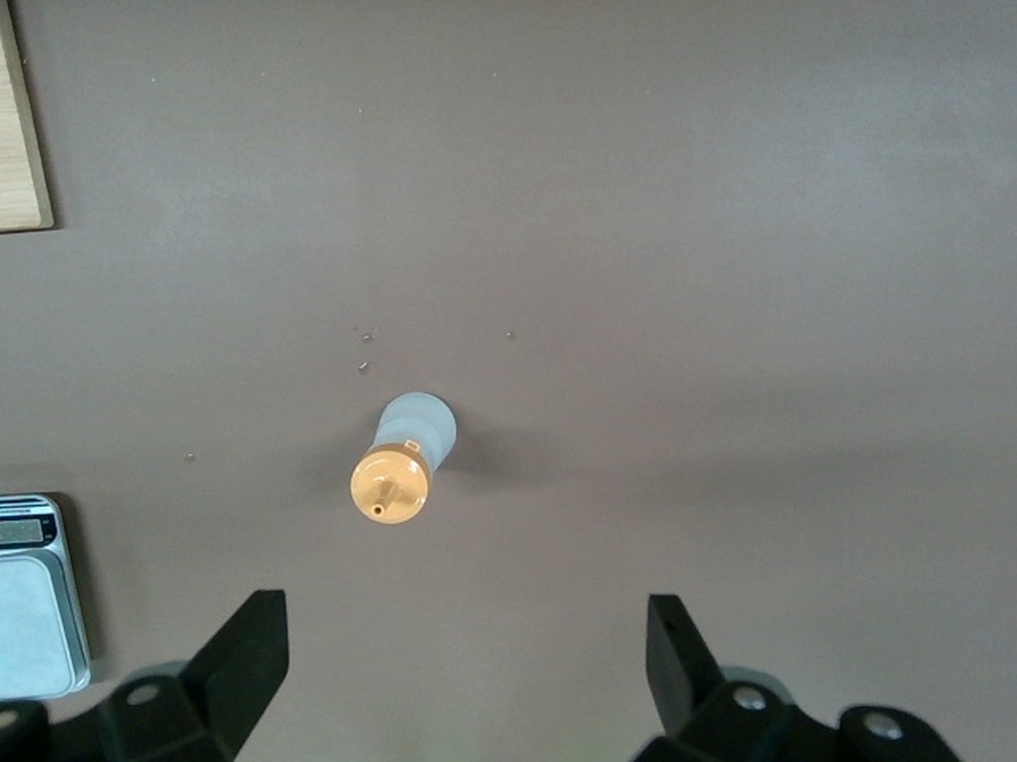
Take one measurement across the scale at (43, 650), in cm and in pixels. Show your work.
Physical span ~ 19.6 cm
Edge pixels: (45, 496), (45, 697)
Apparent span = 697 - 496 = 201 px
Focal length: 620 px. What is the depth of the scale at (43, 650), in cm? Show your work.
Distance = focal length * physical span / apparent span = 620 * 19.6 / 201 = 60.5 cm
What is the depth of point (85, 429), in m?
0.57
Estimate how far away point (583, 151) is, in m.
0.53
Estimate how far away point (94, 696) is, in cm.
62.6
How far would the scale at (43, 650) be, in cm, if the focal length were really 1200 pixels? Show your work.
Distance = focal length * physical span / apparent span = 1200 * 19.6 / 201 = 117.0 cm
